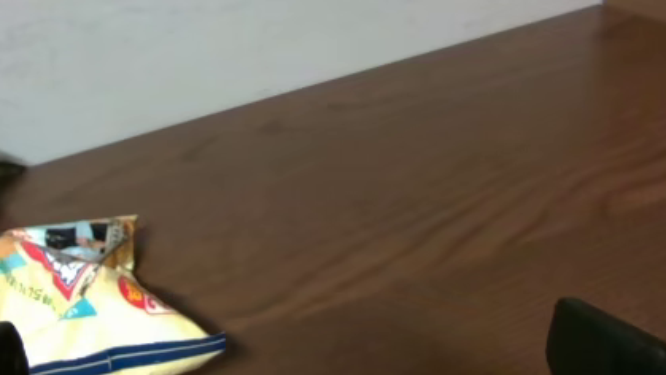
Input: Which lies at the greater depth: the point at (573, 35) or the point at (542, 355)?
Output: The point at (573, 35).
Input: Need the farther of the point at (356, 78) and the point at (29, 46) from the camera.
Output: The point at (356, 78).
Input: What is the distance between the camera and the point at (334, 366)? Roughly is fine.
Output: 29 cm.
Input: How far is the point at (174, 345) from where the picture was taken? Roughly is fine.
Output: 27 cm.
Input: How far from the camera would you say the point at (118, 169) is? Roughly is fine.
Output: 52 cm.
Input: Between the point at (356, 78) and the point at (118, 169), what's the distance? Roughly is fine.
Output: 29 cm.
